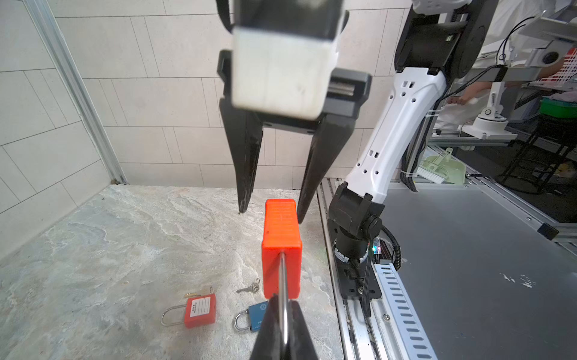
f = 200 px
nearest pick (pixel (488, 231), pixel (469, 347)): pixel (469, 347)
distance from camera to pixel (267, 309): 3.3 inches
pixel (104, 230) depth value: 20.6 inches
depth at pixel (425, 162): 29.2 inches
